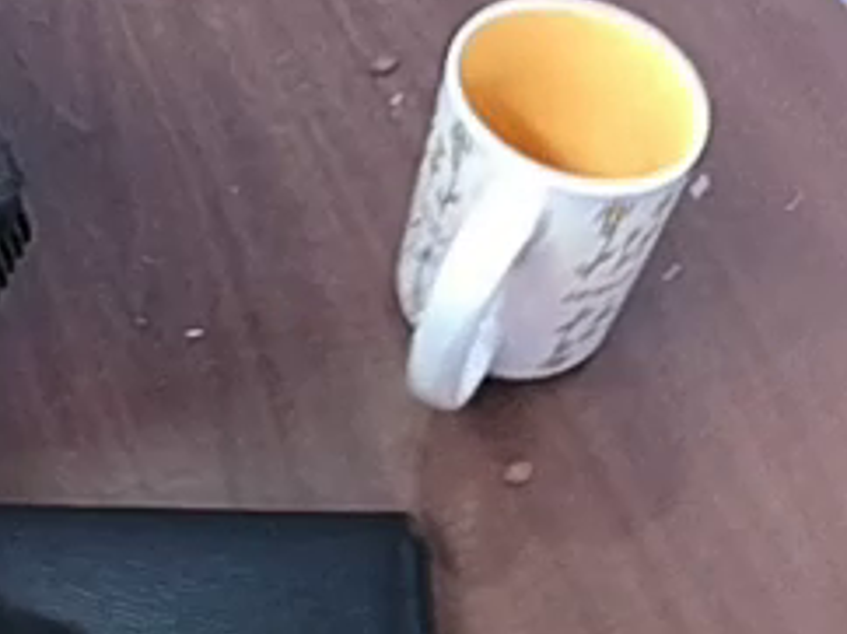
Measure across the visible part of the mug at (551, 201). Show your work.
Real size ≈ 14.1 cm
Edge pixels: (510, 378), (598, 2)
Size in the image = √((598 - 510)² + (378 - 2)²) = 386 px
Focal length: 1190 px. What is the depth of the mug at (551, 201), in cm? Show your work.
Distance from the camera = focal length × real size / size in the image = 1190 × 14.1 / 386 = 43.5 cm
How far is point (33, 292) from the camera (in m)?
0.437
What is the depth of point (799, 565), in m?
0.438
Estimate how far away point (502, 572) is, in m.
0.416
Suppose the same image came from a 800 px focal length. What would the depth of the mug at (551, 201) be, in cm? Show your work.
Distance from the camera = focal length × real size / size in the image = 800 × 14.1 / 386 = 29.2 cm
